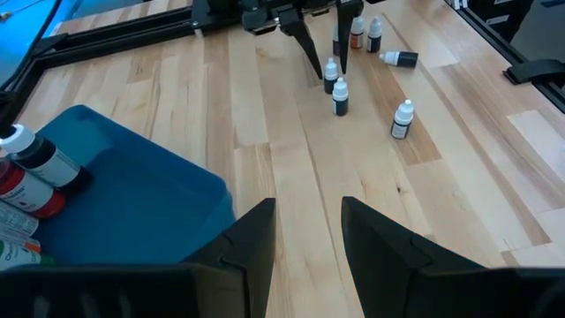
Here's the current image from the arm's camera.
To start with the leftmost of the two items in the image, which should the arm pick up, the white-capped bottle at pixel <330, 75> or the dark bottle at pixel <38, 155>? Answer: The dark bottle
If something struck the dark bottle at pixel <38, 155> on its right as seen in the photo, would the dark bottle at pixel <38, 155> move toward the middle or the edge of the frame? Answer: The edge
